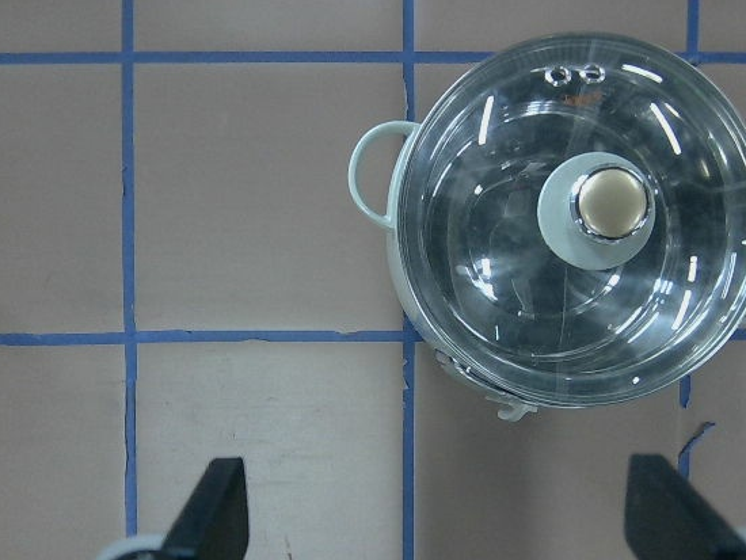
**Question:** Relative to the round metal knob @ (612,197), does the gripper go away from or toward it when sliding slightly right in the camera's view? Answer in JSON.
**Answer:** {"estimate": "toward"}

**Question:** In a horizontally flipped print of this photo, which half, right or left, should you tell a friend to check for the round metal knob? Answer in JSON.
**Answer:** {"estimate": "left"}

**Question:** Pulling the lid to centre it in the picture: is the leading edge its left or right side? Answer in JSON.
**Answer:** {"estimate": "left"}

